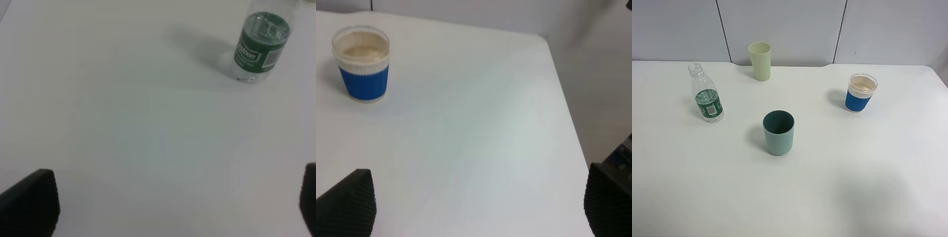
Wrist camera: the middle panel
<question>Gripper aimed at the blue-sleeved cup at column 363, row 64, within 5 cm? Format: JSON</question>
<answer>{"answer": false}</answer>
<question>What is the depth gap between the gripper fingertips and the blue-sleeved cup at column 363, row 64, along the approach direction only? (Unit: cm) Format: JSON</question>
<answer>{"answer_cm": 22.6}</answer>
